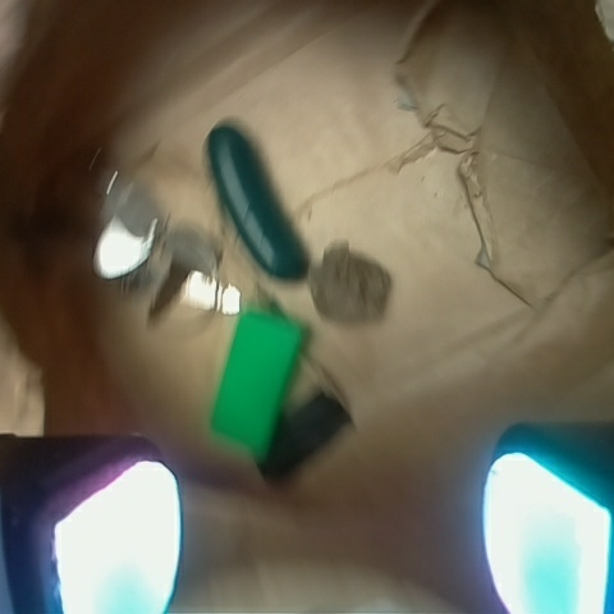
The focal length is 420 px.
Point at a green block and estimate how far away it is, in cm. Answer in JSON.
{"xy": [265, 348], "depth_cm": 19.7}
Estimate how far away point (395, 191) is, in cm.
19.1
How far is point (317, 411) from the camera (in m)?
0.206
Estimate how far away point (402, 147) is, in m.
0.187
